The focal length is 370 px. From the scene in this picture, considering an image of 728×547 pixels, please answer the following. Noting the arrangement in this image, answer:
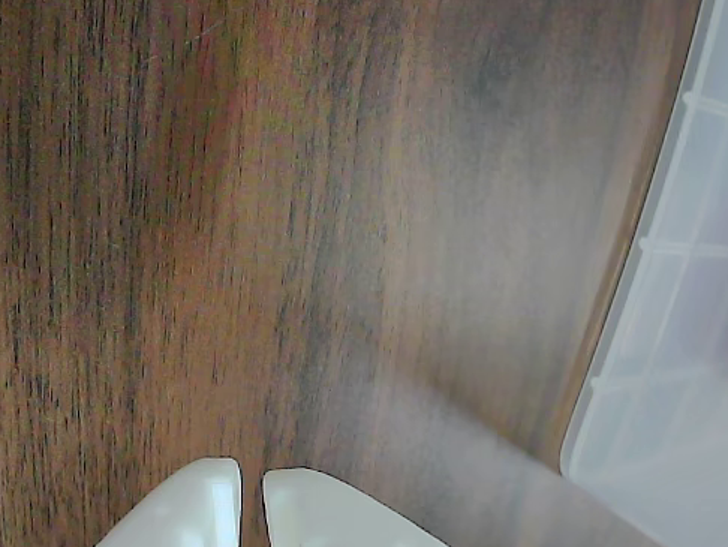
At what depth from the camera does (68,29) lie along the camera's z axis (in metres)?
0.104

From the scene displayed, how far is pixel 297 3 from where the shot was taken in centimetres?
12.6

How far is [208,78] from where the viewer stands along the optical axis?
0.120m

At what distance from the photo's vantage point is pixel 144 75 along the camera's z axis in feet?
0.372

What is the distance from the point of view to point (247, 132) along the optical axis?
0.127m

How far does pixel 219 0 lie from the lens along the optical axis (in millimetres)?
117

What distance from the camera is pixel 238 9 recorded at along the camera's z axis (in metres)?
0.120

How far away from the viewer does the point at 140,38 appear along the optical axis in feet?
0.365
